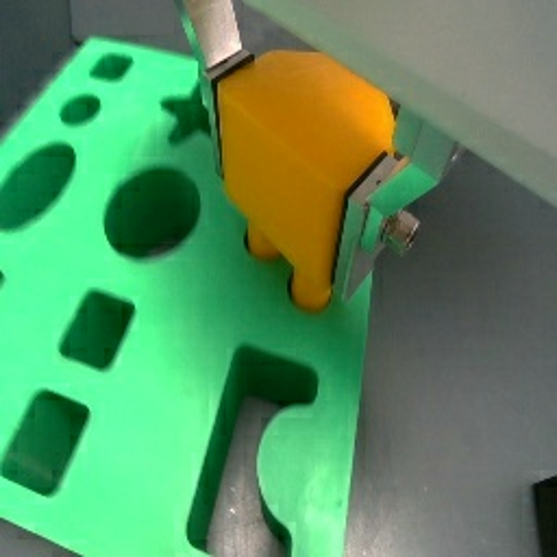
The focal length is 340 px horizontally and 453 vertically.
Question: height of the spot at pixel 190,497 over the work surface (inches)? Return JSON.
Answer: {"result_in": 1.9}

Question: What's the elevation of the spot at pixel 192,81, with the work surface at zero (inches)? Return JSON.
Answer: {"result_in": 1.9}

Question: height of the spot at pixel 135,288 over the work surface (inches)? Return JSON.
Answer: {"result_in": 1.9}

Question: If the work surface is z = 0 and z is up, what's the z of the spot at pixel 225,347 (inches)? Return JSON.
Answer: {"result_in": 1.9}

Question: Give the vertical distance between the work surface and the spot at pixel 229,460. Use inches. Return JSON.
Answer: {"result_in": 0.0}

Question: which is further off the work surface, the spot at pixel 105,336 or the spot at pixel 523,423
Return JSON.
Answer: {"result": "spot at pixel 105,336"}

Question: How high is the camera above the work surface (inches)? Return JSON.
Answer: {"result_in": 7.4}

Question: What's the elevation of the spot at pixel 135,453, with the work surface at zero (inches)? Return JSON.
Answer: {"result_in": 1.9}

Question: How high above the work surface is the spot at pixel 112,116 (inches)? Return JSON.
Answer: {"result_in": 1.9}

